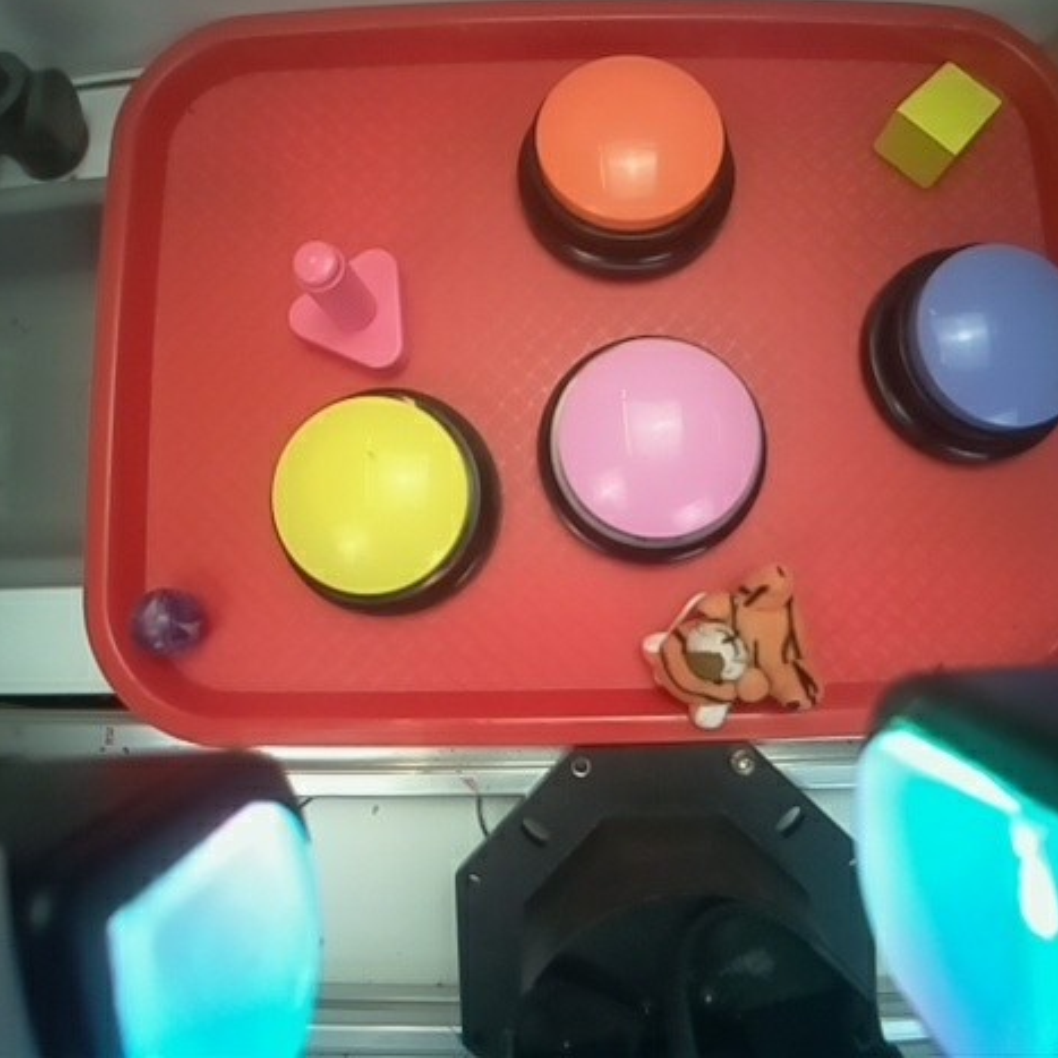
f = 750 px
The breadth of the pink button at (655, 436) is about 7.5 cm.
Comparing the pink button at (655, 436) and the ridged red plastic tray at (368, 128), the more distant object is the ridged red plastic tray.
